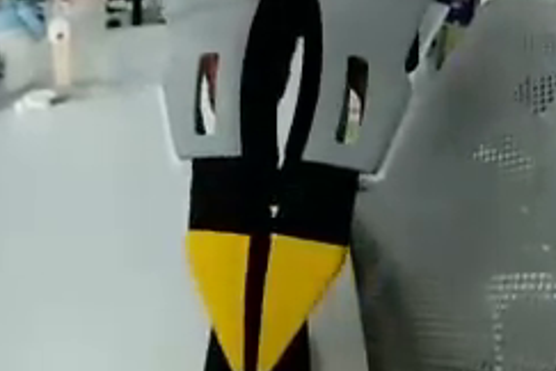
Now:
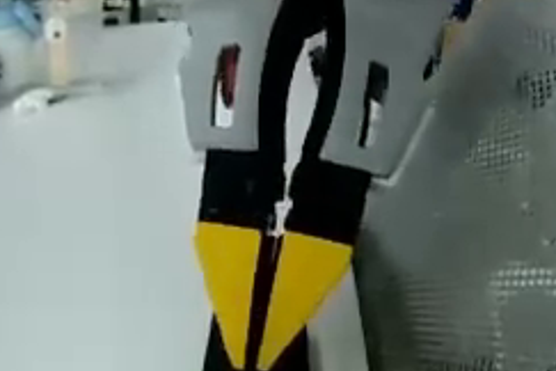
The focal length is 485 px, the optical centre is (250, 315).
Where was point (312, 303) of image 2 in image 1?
[307, 305]
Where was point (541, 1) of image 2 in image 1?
[541, 6]
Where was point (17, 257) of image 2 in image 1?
[19, 258]
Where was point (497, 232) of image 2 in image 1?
[497, 236]
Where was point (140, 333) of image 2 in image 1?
[142, 334]
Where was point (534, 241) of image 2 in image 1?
[534, 246]
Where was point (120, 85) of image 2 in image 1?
[122, 87]
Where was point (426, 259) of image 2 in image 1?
[427, 263]
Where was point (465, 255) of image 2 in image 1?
[465, 259]
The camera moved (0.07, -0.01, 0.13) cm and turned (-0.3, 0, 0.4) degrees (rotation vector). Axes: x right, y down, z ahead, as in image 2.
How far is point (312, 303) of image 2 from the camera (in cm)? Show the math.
Same point in image 1: (307, 305)
Lens distortion: small
With the camera's turn undone = (307, 305) rotated by (0.3, 0, -0.4) degrees = (307, 302)
Disparity in x = 307 − 312 = -5 px, too small to triangulate
Depth ≈ 14.7 cm
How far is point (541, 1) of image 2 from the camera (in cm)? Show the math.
Same point in image 1: (541, 6)
Lens distortion: too large to triangulate
Depth ≈ 15.0 cm
